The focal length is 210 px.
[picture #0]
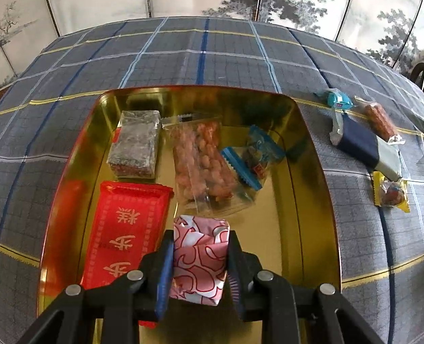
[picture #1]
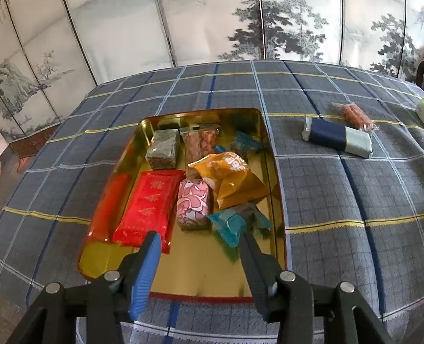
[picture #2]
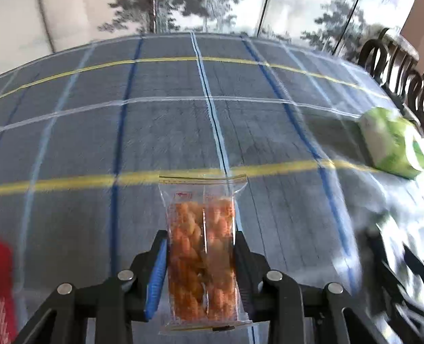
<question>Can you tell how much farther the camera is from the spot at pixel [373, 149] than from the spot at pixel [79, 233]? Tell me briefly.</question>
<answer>Looks like 9.7cm.</answer>
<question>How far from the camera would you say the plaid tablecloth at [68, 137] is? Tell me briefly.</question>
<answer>Somewhere near 19.3cm.</answer>
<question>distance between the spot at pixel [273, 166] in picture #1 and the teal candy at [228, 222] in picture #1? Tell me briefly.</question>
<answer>roughly 7.5cm</answer>
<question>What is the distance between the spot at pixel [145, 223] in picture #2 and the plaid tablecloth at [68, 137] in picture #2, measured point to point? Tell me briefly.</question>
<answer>Somewhere around 14.1cm.</answer>
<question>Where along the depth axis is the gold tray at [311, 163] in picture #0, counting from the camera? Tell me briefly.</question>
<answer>14.4cm, roughly.</answer>
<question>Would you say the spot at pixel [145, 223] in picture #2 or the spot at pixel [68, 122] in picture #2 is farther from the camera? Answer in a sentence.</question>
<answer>The spot at pixel [68, 122] in picture #2 lies farther out.</answer>
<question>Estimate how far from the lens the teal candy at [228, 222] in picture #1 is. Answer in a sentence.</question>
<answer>That's 18.9cm.</answer>
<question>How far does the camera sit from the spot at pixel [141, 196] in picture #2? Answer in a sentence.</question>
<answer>The camera is 17.0cm from the spot at pixel [141, 196] in picture #2.</answer>
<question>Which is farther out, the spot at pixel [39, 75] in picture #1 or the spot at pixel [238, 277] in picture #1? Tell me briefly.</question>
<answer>Farther: the spot at pixel [39, 75] in picture #1</answer>
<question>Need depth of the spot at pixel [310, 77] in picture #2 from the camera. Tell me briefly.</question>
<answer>Roughly 33.4cm from the viewpoint.</answer>
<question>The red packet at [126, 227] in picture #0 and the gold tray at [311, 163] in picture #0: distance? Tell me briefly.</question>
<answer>Looks like 14.4cm.</answer>
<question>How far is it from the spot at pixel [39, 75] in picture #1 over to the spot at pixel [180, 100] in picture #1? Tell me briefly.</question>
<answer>~135.5cm</answer>
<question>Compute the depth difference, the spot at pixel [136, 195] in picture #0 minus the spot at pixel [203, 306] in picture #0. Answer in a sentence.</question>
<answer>The spot at pixel [136, 195] in picture #0 sits 2.9cm further back.</answer>
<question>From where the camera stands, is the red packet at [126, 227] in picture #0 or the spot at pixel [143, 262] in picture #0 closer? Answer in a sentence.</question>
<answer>The spot at pixel [143, 262] in picture #0 is in front.</answer>
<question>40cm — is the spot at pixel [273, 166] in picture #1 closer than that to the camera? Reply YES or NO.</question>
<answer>YES.</answer>
